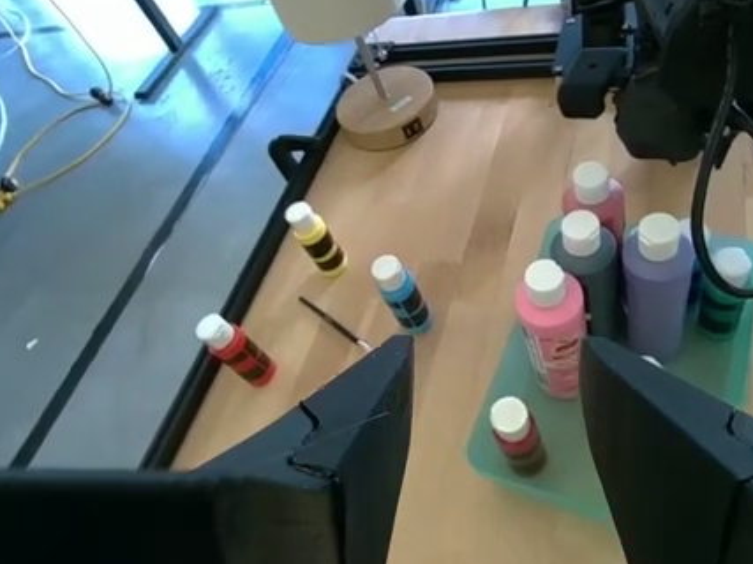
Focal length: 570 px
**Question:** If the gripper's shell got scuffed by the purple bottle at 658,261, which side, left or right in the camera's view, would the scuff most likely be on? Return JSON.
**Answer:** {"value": "right"}

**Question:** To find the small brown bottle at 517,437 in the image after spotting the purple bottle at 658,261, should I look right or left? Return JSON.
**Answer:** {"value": "left"}

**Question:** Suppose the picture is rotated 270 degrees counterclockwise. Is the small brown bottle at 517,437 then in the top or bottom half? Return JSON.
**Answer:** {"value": "bottom"}

